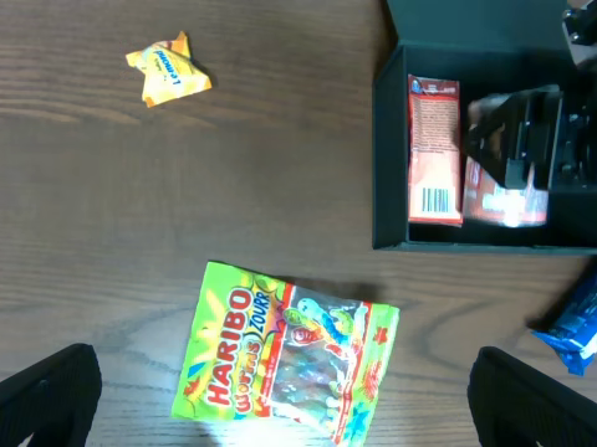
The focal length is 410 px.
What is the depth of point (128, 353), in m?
0.382
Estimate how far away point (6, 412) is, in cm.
6.5
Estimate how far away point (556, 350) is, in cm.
39.9
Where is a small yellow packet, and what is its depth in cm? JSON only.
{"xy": [177, 80], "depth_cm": 38.0}
